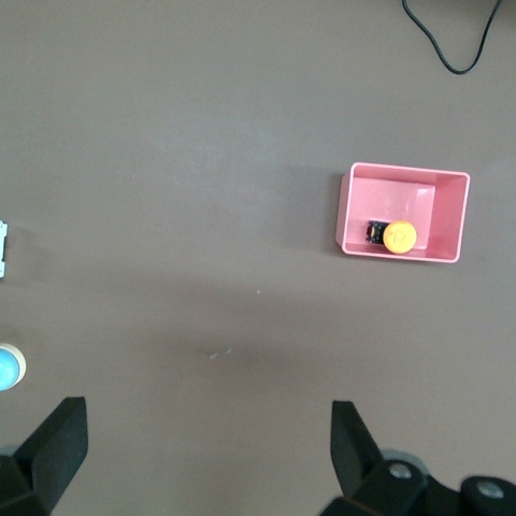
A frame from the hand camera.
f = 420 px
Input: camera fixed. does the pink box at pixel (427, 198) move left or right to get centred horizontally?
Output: Left.
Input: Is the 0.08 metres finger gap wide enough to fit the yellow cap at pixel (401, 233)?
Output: Yes.
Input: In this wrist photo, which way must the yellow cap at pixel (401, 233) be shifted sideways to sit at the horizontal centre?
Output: Left.
